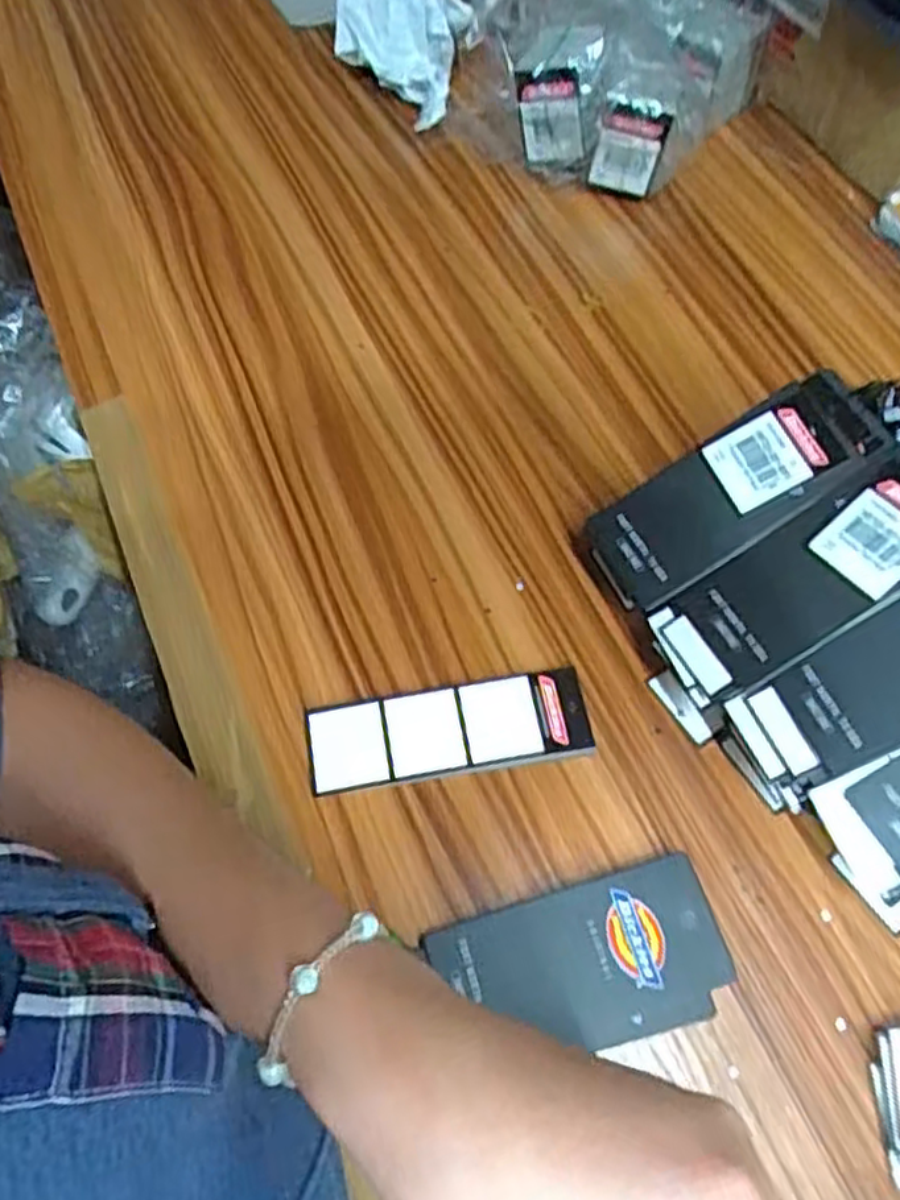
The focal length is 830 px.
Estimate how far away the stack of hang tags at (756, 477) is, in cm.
36.9
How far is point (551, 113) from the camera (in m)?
0.47
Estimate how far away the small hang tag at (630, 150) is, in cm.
47.7
